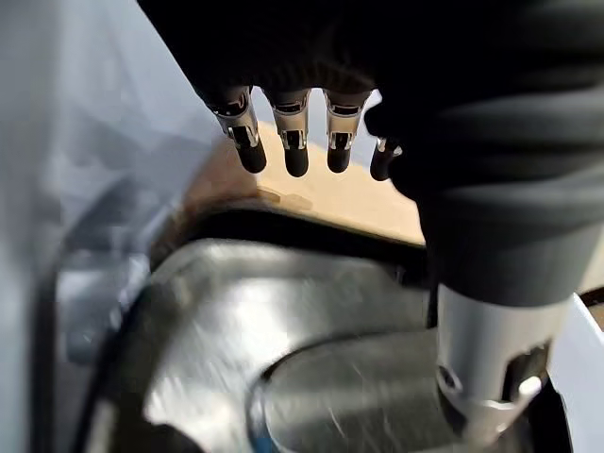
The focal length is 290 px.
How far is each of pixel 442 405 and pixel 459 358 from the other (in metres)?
0.023

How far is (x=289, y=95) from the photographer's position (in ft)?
0.413

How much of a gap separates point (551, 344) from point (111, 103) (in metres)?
0.267

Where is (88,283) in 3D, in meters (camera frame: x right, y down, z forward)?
(-0.139, 0.025, 0.187)

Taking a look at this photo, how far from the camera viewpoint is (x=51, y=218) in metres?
0.182

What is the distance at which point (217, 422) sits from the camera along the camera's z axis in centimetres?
14.8

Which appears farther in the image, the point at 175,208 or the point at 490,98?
the point at 175,208

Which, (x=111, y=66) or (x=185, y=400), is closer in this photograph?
(x=185, y=400)

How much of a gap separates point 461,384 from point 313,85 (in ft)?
0.284

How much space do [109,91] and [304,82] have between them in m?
0.197

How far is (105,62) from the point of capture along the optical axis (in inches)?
7.98

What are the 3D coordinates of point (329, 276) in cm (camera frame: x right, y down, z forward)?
(1.5, 2.4, 21.0)

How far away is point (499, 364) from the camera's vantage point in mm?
67

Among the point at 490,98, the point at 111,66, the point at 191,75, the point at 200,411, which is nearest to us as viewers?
the point at 490,98

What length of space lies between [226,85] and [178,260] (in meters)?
0.130

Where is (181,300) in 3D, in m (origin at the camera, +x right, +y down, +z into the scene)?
(-0.075, 0.034, 0.176)

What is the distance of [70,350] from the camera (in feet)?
0.560

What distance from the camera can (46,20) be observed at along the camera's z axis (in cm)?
17.6

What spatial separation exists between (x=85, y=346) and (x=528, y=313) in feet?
0.702

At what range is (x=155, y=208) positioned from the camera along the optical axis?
22.2 centimetres

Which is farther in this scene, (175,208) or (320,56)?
(175,208)

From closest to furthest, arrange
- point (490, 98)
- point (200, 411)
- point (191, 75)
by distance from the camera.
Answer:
point (490, 98) → point (191, 75) → point (200, 411)

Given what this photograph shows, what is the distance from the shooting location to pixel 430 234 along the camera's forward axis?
0.209 ft
